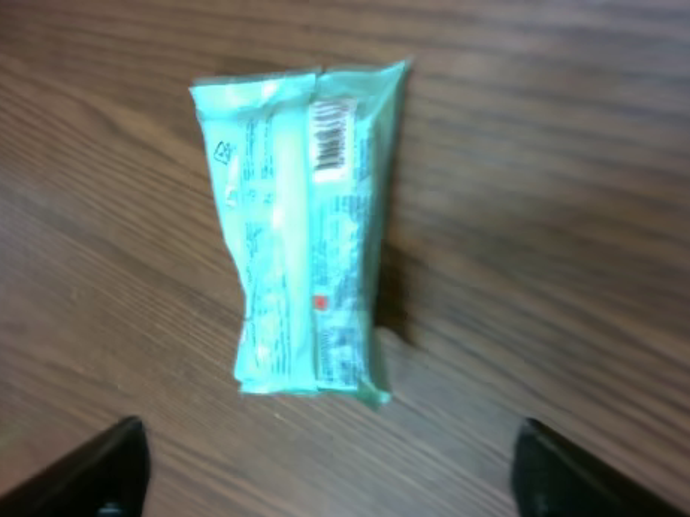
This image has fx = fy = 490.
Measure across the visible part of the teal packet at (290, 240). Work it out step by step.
Real span ≈ 12.3 cm
Edges: (281, 394), (300, 72)
Apparent span = √((300 - 281)² + (394 - 72)²) = 323 px
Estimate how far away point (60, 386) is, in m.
0.315
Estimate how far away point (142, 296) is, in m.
0.259
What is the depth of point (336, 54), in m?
0.181
